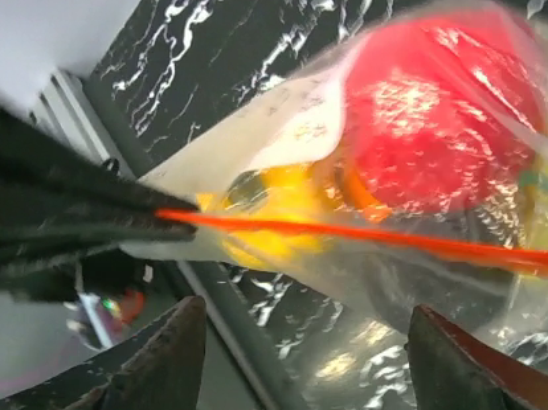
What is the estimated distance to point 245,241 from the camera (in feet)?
0.685

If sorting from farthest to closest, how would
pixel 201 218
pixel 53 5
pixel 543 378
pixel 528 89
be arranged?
pixel 53 5
pixel 201 218
pixel 528 89
pixel 543 378

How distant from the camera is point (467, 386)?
0.285 feet

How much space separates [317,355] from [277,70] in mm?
250

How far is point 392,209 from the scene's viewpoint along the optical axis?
188 millimetres

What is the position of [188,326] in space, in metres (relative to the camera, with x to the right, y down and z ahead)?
(-0.021, 0.030, 0.129)

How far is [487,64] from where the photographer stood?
17.8 cm

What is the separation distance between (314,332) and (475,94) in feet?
0.866

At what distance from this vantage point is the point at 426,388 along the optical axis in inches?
4.67

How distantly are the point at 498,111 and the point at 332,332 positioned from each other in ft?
0.827

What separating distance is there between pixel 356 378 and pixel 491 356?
29.4cm

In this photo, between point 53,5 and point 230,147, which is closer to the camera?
point 230,147

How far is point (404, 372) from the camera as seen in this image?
0.351 meters

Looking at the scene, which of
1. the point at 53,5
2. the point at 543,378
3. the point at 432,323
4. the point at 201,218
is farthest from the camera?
the point at 53,5

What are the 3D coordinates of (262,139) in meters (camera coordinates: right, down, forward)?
(-0.004, -0.025, 0.206)

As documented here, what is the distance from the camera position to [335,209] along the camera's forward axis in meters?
0.194

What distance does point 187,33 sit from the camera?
55.5 cm

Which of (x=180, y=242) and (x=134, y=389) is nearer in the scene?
(x=134, y=389)

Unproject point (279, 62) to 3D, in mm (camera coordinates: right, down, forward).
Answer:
(6, -126, 472)

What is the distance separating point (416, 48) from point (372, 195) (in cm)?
5.4

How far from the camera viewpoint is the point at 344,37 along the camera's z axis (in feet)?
1.426

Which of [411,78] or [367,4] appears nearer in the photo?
[411,78]

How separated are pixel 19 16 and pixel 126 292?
14.00 inches
